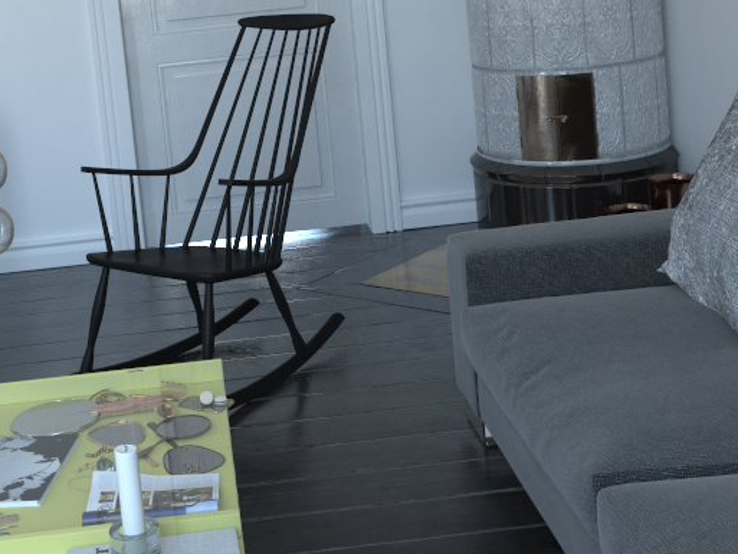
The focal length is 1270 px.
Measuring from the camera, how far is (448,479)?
3.07 meters

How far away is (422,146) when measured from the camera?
5.19 meters

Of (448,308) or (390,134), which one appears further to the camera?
(390,134)

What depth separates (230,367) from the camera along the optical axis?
3854 millimetres

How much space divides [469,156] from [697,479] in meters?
3.17

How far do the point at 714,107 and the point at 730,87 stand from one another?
160 mm

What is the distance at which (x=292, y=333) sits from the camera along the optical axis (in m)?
3.78

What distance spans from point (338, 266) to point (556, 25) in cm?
119

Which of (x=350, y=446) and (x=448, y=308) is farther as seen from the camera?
(x=448, y=308)

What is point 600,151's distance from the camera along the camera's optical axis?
15.0 feet

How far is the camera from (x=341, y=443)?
329 centimetres

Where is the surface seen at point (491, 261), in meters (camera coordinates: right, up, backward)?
(0.29, 0.04, -3.08)

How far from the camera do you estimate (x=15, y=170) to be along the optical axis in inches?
195

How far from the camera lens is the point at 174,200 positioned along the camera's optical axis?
5.15 m

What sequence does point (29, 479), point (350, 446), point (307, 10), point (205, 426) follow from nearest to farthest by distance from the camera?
point (350, 446), point (307, 10), point (29, 479), point (205, 426)

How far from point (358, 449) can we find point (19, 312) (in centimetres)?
178

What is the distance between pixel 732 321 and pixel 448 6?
266cm

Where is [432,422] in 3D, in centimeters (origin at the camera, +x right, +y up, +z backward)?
(15, -36, -338)

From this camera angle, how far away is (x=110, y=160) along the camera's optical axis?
4984 mm

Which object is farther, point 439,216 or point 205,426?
point 205,426

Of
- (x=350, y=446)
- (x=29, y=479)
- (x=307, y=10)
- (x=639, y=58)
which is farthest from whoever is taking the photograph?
(x=29, y=479)

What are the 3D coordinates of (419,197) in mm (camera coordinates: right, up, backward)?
(205, 323, -5248)

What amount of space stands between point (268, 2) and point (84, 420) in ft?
17.1
